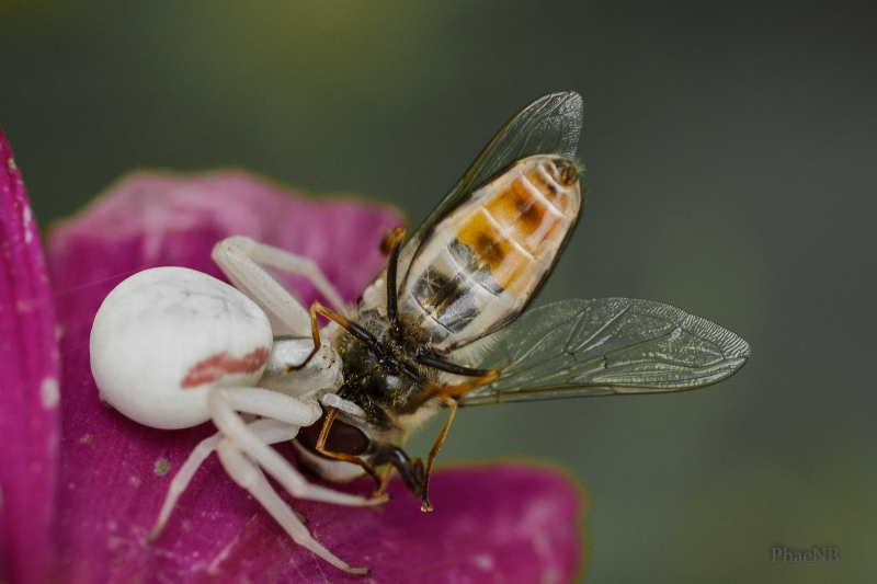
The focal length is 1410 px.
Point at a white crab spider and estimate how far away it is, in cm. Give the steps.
Position in the image: (225, 370)
Opposite edges: (152, 268), (366, 571)
Span in pixels = √((366 - 152)² + (571 - 268)²) = 371 px
Real span ≈ 1.2 cm
Distance = focal length × real span / span in pixels = 1410 × 1.2 / 371 = 4.6 cm
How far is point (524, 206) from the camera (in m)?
0.051
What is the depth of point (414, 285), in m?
0.051
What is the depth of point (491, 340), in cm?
5.2
